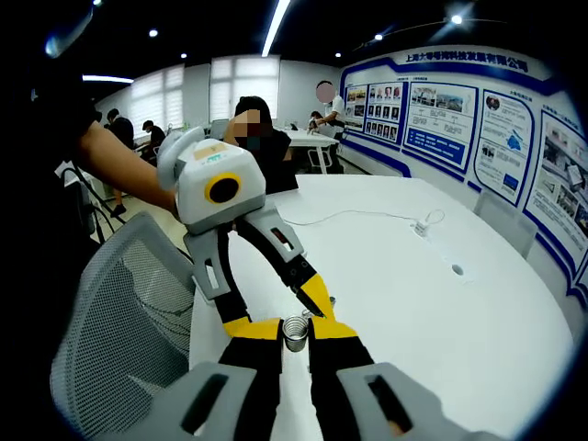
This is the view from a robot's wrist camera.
- What's the range from the camera to the coil at 294,333?
- The camera is 10.9 centimetres from the coil at 294,333.
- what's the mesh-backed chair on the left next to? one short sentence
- the mesh-backed chair is next to the white table.
- Depth of the spot at 137,288 from the viewer?
- I'd say 21.9 centimetres.
- In this picture, how far from the camera is the spot at 191,220?
- It's roughly 13.5 centimetres from the lens.
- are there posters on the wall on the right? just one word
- yes
- How far is the coil at 294,333 away from the spot at 191,220?
- Looks like 11.1 centimetres.
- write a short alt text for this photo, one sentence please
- a fisheye view of a white table in an office, with yellow-tipped grippers holding a small shiny metal object.
